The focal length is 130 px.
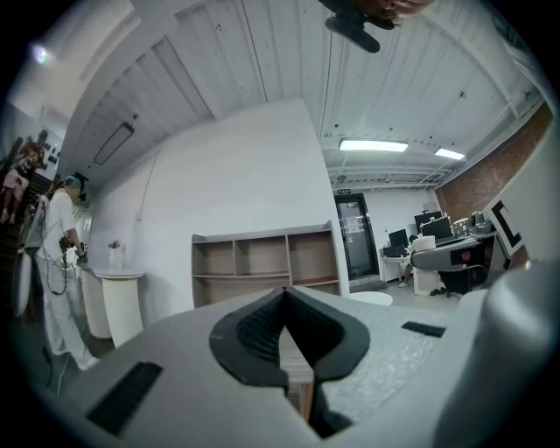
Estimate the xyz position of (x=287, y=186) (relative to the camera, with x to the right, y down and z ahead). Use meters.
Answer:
(0.050, -0.269, 0.935)

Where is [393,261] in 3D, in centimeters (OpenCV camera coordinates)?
(267.9, 88.6, 253.4)

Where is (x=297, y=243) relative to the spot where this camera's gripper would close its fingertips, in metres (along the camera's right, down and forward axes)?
(0.097, 0.072, 0.721)

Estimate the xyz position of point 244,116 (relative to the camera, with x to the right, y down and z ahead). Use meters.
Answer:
(-0.402, -1.201, 1.217)

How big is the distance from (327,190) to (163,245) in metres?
1.454

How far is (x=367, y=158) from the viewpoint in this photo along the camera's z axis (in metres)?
2.323

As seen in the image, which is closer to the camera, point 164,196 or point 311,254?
point 311,254

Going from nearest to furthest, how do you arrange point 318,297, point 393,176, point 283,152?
1. point 318,297
2. point 283,152
3. point 393,176

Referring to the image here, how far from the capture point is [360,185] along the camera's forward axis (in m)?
3.357

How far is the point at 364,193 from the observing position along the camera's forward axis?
357.1 cm

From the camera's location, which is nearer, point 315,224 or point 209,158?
point 315,224

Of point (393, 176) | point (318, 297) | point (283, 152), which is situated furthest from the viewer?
point (393, 176)

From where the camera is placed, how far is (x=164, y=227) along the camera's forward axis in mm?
995

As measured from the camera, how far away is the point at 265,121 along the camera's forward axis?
1.152 m

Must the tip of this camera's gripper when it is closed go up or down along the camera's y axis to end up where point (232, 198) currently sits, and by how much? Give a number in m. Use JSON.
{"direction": "up", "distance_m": 0.251}

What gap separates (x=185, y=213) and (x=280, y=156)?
0.934 metres

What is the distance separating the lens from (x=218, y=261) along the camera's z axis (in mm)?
863

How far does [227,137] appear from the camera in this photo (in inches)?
45.42

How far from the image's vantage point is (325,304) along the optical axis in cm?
7.7

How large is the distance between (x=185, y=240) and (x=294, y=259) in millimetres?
865

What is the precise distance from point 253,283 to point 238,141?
1236mm

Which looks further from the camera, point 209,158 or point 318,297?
point 209,158

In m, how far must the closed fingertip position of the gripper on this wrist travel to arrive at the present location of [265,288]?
0.771

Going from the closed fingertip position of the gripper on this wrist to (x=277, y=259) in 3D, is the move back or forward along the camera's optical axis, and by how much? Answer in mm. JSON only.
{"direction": "forward", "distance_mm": 713}

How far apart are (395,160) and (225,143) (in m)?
3.423

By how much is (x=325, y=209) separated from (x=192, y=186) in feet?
3.727

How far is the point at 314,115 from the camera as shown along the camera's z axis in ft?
4.961
